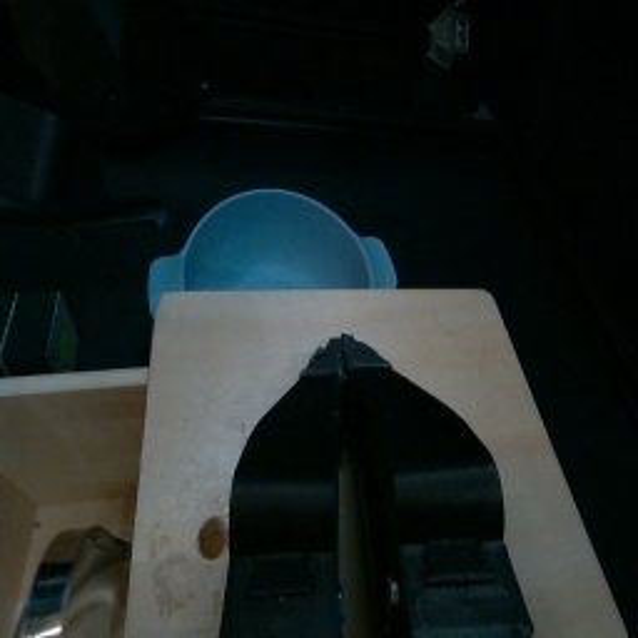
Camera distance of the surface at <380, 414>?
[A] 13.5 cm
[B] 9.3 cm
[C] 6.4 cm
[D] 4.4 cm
[B] 9.3 cm
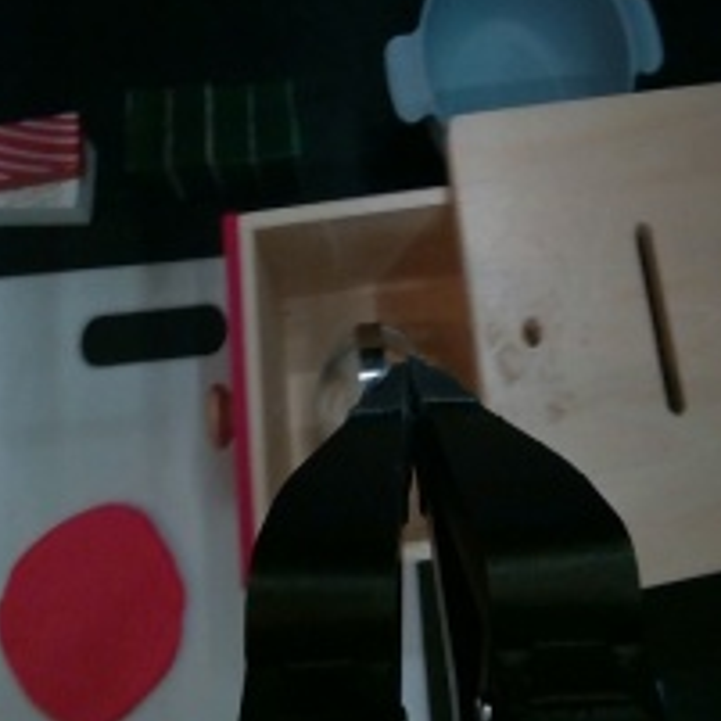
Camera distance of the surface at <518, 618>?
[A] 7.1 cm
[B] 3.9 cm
[A] 7.1 cm
